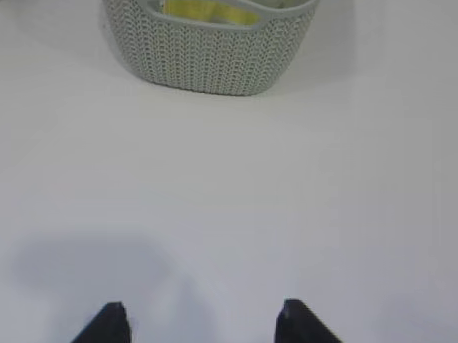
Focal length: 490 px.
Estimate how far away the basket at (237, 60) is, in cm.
35.0
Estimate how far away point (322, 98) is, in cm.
38.9
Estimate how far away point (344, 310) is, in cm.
30.6
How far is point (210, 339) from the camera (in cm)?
29.2
